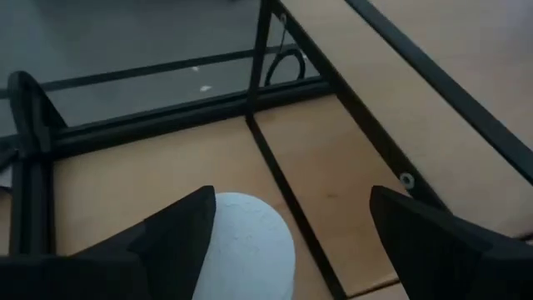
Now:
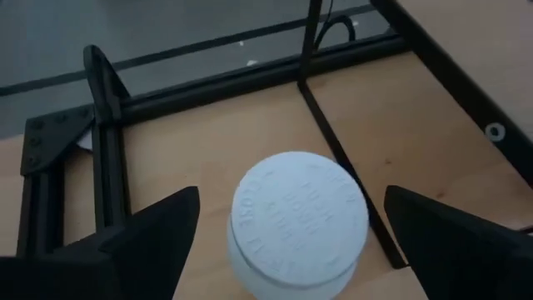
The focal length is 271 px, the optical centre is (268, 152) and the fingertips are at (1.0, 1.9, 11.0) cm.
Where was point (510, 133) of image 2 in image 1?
[418, 184]
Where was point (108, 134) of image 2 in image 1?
[34, 169]
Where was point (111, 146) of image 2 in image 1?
[36, 182]
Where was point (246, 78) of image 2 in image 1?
[195, 112]
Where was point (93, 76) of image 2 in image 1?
[19, 105]
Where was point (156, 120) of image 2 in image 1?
[93, 153]
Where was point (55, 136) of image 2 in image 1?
out of view
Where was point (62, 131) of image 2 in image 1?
out of view
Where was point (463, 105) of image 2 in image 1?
[383, 155]
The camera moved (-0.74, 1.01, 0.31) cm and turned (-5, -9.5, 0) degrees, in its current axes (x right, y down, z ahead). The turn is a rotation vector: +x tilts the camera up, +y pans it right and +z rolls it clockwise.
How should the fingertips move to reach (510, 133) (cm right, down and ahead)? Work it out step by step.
Same point in image 1: (418, 184)
Lens distortion: small
Corrected for the turn = (418, 184) rotated by (5, 9.5, 0) degrees = (482, 162)
Parallax in y = 162 - 133 = 29 px
Pixels from centre = 162 - 152 = 10 px
Depth = (focal length * move down - pixels from centre * move ahead) / parallax = (271 * 1.01 - 10 * 0.31) / 29 = (273.71 - 3.1) / 29 = 270.61 / 29 = 9.3 cm
Right of the camera ~ 8.5 cm
Down from the camera ~ -0.7 cm
From the fingertips = (right, down, depth) - fingertips = (8.5, -0.7, 9.3) - (1.0, 1.9, 11.0) = (7.5, -2.6, -1.7) cm
Between the fingers? no
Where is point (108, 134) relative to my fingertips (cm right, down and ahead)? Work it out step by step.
Same point in image 1: (34, 169)
Lens distortion: small
Corrected for the turn = (34, 169) rotated by (5, 9.5, 0) degrees = (103, 145)
Parallax in y = 145 - 134 = 11 px
Pixels from centre = 145 - 152 = -7 px
Depth = (focal length * move down - pixels from centre * move ahead) / parallax = (271 * 1.01 - (-7) * 0.31) / 11 = (273.71 - (-2.17)) / 11 = 275.88 / 11 = 25.1 cm
Right of the camera ~ -15.0 cm
Down from the camera ~ -1.7 cm
From the fingertips = (right, down, depth) - fingertips = (-15.0, -1.7, 25.1) - (1.0, 1.9, 11.0) = (-16.0, -3.6, 14.1) cm
Between the fingers? no
